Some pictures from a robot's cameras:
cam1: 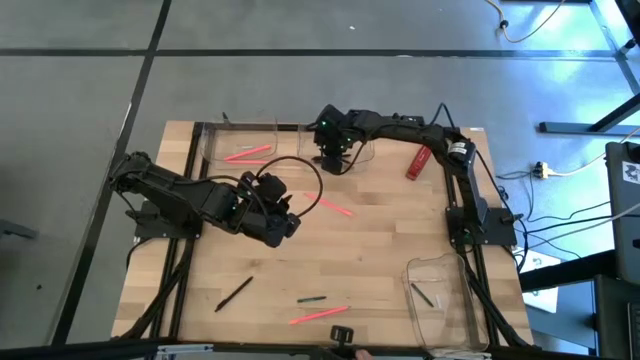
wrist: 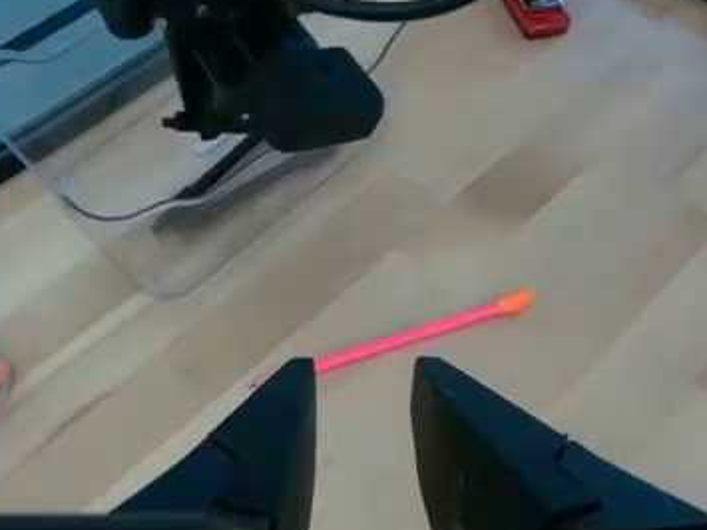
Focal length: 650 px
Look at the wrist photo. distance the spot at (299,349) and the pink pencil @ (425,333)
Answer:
3.1 inches
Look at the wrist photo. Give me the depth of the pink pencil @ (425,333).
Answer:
16.1 inches
